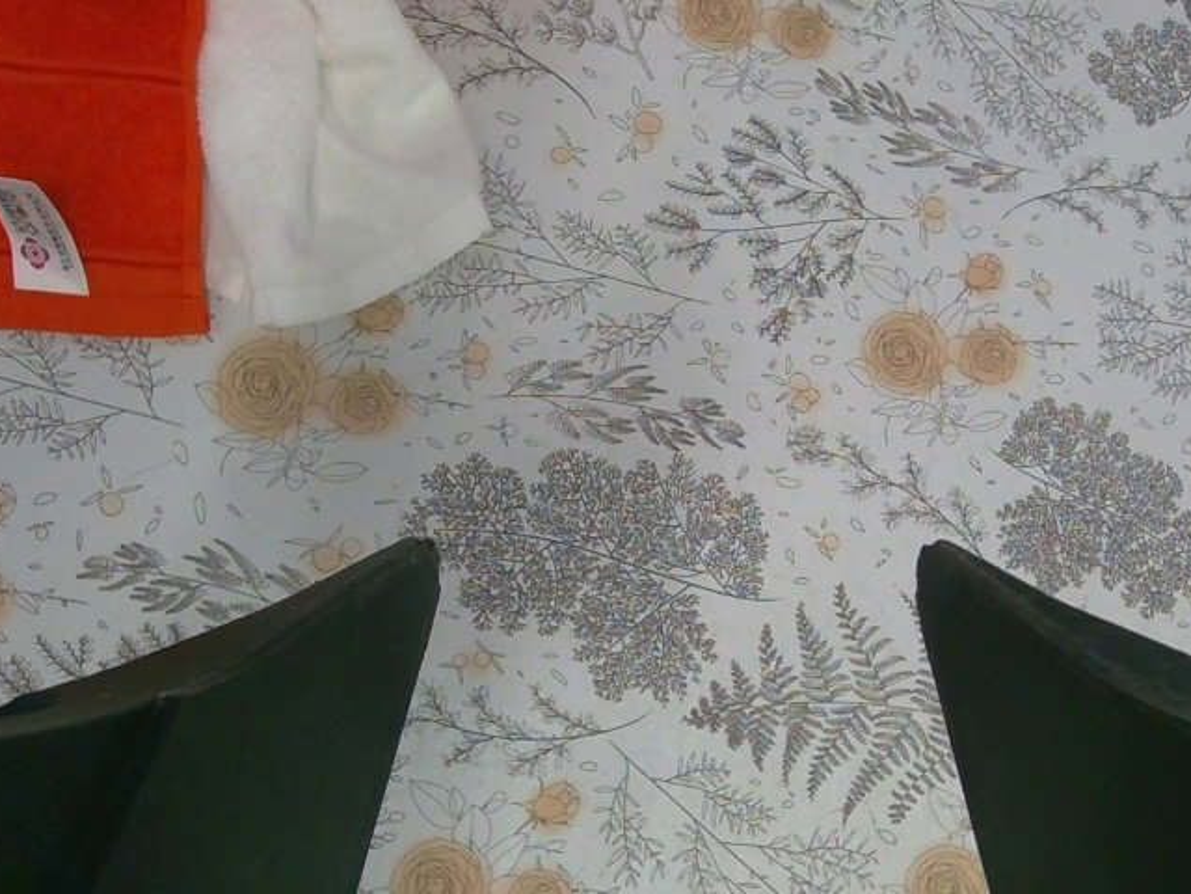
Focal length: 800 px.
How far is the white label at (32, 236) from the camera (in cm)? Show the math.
Real size ≈ 4.4 cm
Opposite edges: (9, 179), (56, 292)
Apparent size = √((56 − 9)² + (292 − 179)²) = 122 px
Depth = focal length × real size / apparent size = 800 × 4.4 / 122 = 28.9 cm
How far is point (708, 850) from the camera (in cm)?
33.7
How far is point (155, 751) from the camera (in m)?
0.072
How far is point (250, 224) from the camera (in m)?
0.305
